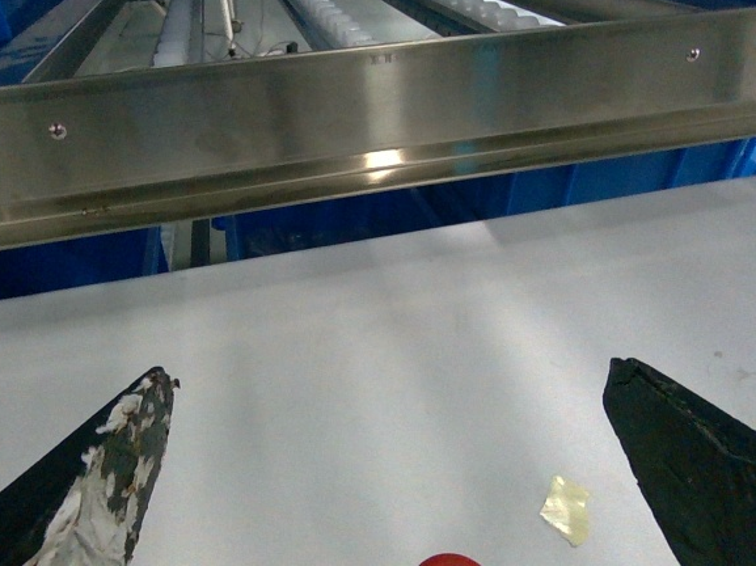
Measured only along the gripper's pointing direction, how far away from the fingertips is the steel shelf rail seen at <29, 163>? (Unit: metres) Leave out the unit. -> 0.214
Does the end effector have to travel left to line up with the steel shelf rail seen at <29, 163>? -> Yes
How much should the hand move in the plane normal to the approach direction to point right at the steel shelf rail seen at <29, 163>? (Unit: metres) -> left: 0.192 / down: 0.033
